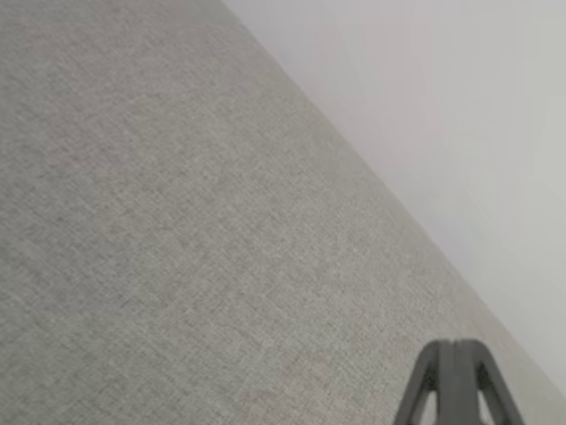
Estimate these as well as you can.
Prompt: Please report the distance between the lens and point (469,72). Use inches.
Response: 21.3 in

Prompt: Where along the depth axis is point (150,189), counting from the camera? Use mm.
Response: 266 mm

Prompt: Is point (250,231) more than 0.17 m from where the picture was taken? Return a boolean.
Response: true

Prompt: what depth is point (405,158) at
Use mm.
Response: 601 mm

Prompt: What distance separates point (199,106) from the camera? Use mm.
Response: 332 mm

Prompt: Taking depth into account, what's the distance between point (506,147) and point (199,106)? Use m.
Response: 0.350 m

